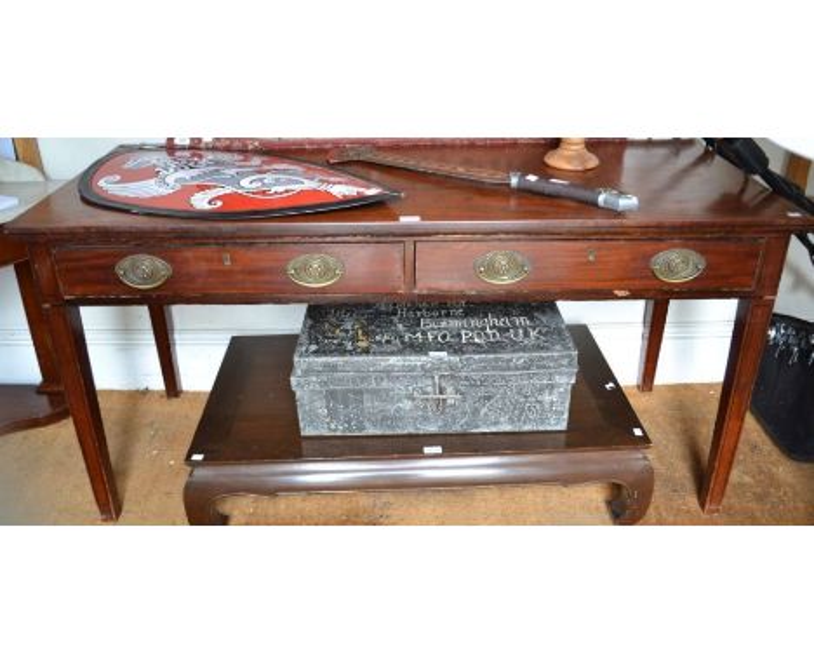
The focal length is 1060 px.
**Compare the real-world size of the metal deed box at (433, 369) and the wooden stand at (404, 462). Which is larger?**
The wooden stand

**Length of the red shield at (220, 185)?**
64 cm

